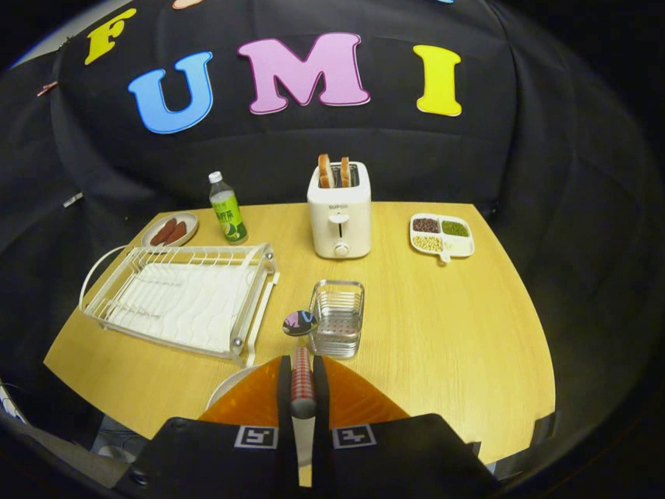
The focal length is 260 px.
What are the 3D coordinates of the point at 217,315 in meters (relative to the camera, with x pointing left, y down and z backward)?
(0.210, 0.140, -0.423)

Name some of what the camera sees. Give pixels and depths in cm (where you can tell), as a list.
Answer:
- green bottle (228, 208): 54.1 cm
- white dish rack (182, 297): 46.4 cm
- toaster (339, 209): 46.2 cm
- wire basket (337, 318)
- plate (227, 389)

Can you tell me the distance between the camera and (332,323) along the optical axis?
1.271 ft

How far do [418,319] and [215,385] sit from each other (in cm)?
35.5

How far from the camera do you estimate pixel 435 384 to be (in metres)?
0.298

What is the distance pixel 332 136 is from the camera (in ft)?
2.247

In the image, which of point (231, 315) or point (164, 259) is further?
point (164, 259)

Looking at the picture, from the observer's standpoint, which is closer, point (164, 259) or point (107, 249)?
point (164, 259)

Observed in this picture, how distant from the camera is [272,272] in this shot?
1.668 feet

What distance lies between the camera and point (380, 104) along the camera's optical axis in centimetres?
61.1

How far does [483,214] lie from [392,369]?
0.849 meters

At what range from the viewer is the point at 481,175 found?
775mm

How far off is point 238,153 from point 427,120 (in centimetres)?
59.3

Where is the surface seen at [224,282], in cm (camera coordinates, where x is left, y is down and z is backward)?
(22.5, 7.9, -49.6)

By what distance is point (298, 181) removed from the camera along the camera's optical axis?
2.575ft

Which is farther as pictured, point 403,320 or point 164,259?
point 164,259

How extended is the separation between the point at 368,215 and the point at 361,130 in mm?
374

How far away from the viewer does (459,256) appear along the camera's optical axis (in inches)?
19.93
